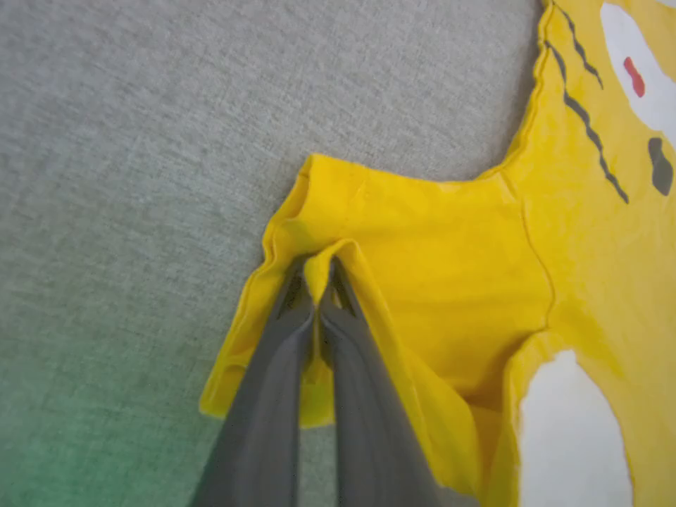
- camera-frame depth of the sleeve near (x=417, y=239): 4 inches
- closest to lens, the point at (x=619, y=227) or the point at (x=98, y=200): the point at (x=98, y=200)
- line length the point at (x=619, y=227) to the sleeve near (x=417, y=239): 5 inches
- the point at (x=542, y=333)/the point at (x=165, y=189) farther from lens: the point at (x=542, y=333)
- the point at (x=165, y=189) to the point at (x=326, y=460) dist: 4 inches
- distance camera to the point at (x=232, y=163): 3 inches
